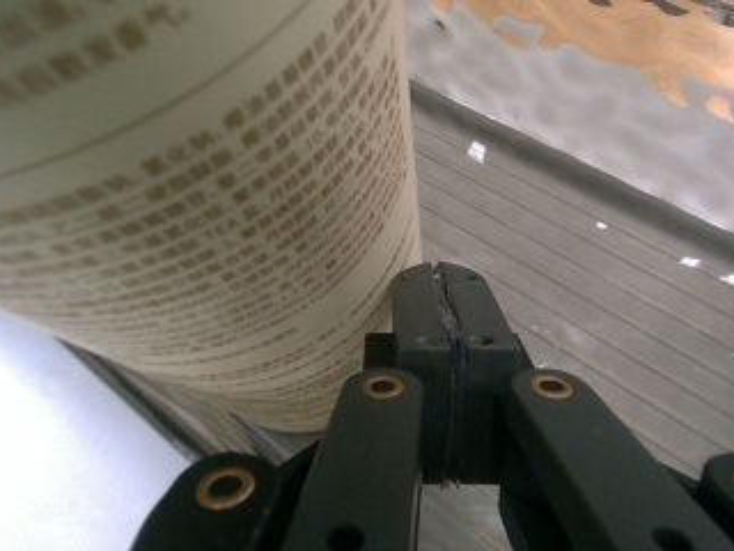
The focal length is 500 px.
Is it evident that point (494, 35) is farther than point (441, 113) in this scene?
No

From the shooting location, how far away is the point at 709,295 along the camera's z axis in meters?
0.160

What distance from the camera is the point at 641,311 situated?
0.529 ft

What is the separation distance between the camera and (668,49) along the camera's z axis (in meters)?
0.133

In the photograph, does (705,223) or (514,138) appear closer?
(705,223)

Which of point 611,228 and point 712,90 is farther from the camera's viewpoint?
point 611,228

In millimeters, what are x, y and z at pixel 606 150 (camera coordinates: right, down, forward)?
(87, -45, 175)

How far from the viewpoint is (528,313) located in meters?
0.166

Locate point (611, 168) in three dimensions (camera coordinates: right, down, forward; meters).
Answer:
(0.091, -0.040, 0.180)

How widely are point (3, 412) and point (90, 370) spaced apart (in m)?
0.032

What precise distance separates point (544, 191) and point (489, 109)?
4.2 cm

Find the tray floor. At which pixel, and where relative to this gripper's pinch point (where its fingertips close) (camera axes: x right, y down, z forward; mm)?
(641,345), offset (74, 16, 45)

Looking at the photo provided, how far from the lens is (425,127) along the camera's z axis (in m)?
0.204

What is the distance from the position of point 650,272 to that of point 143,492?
7.18 inches

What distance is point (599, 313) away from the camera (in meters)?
0.163

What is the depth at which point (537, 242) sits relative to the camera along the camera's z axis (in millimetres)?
176

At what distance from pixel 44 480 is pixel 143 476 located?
0.034 m

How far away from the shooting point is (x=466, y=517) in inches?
5.74
